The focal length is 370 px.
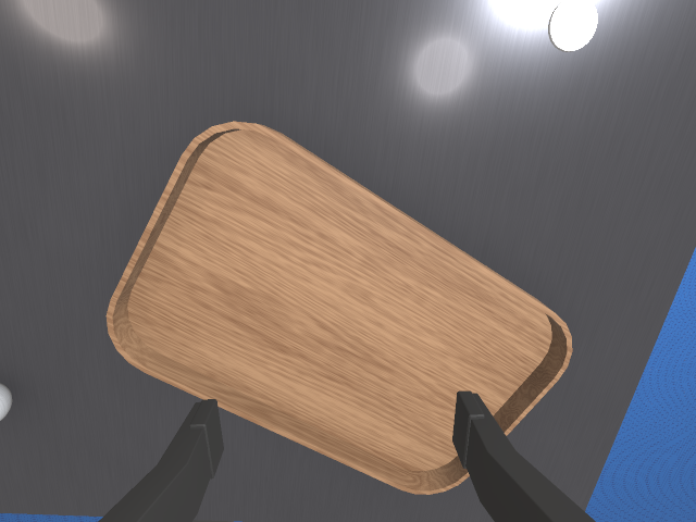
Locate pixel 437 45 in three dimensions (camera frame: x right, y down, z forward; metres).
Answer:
(0.046, -0.111, 0.190)

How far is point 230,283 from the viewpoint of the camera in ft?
0.729

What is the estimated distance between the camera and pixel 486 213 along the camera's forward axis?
0.219 m

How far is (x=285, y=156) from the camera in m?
0.201

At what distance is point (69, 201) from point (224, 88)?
0.108 m

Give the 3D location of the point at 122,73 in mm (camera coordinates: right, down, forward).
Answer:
(-114, -95, 187)

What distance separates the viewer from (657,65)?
198 mm

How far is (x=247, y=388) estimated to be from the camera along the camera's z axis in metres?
0.246

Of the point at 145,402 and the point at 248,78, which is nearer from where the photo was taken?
the point at 248,78

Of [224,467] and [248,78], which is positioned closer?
[248,78]

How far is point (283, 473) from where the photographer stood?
0.274m

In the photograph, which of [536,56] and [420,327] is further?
[420,327]

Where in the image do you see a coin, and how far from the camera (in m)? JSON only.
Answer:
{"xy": [572, 24], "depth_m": 0.188}

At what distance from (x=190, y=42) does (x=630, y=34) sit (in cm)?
22.6

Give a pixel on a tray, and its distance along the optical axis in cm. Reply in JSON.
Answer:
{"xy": [326, 311], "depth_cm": 23.1}

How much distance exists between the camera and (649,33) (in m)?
0.193

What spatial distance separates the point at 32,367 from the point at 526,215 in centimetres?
32.4

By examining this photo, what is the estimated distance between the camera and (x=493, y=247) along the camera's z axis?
0.226 meters
